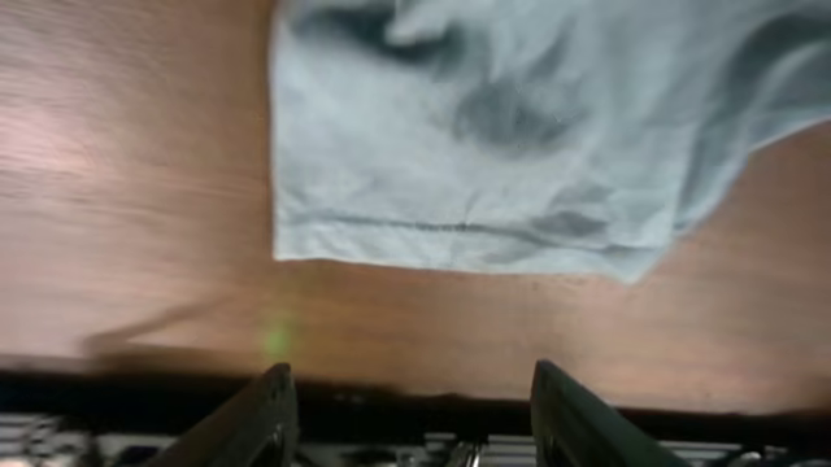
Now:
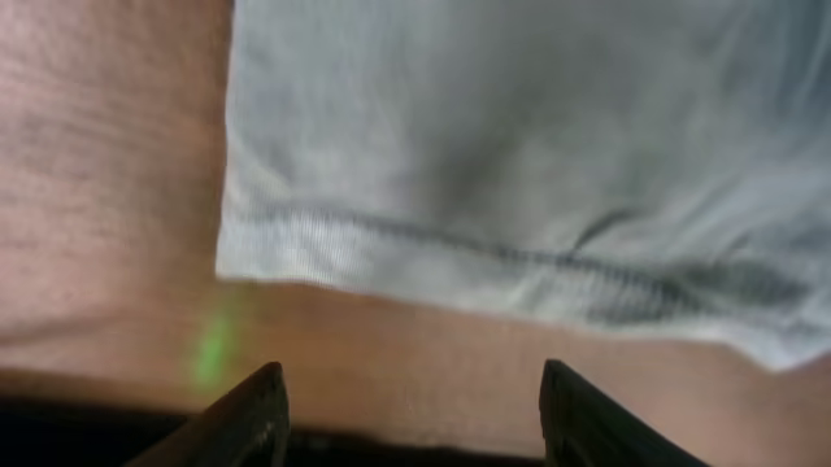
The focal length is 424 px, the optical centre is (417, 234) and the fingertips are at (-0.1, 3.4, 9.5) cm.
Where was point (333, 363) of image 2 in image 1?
[352, 321]
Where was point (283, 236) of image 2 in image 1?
[306, 233]
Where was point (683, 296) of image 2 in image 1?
[535, 238]
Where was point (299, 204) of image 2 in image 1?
[310, 215]
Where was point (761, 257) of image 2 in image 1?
[569, 208]
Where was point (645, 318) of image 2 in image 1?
[521, 255]
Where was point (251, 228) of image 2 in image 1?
[290, 230]
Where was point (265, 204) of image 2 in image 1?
[294, 216]
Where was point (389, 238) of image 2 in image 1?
[359, 226]
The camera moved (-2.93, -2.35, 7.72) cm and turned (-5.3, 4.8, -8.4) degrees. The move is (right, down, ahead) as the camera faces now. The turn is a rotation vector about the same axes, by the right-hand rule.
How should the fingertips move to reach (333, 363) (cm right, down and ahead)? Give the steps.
Same point in image 1: (352, 321)
Lens distortion: small
With the camera's turn undone = (352, 321) rotated by (5.3, -4.8, 8.4) degrees = (307, 269)
Disparity in y = 269 - 363 = -94 px
Pixels from centre = 269 - 234 = 35 px
Depth = (focal length * move down - pixels from centre * move ahead) / disparity = (424 * (-2.35) - 35 * 7.72) / (-94) = (-996.4 - 270.2) / (-94) = -1266.6 / (-94) = 13.5 cm
Right of the camera = (x - centre x) * depth / focal length = (333 - 417) * 13.5 / 424 = -2.7 cm
Down from the camera = (y - centre y) * depth / focal length = (363 - 234) * 13.5 / 424 = 4.1 cm
From the fingertips = (right, down, depth) - fingertips = (-2.7, 4.1, 13.5) - (-0.1, 3.4, 9.5) = (-2.6, 0.7, 4.0) cm
If I closed now, would that point be between the fingertips? no
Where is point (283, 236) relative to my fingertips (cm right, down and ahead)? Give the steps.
Same point in image 1: (306, 233)
Lens distortion: small
With the camera's turn undone = (306, 233) rotated by (5.3, -4.8, 8.4) degrees = (271, 174)
Disparity in y = 174 - 236 = -62 px
Pixels from centre = 174 - 234 = -60 px
Depth = (focal length * move down - pixels from centre * move ahead) / disparity = (424 * (-2.35) - (-60) * 7.72) / (-62) = (-996.4 - (-463.2)) / (-62) = -533.2 / (-62) = 8.6 cm
Right of the camera = (x - centre x) * depth / focal length = (283 - 417) * 8.6 / 424 = -2.7 cm
Down from the camera = (y - centre y) * depth / focal length = (236 - 234) * 8.6 / 424 = 0.0 cm
From the fingertips = (right, down, depth) - fingertips = (-2.7, 0.0, 8.6) - (-0.1, 3.4, 9.5) = (-2.6, -3.4, -0.9) cm
If I closed now, would that point be between the fingertips? no
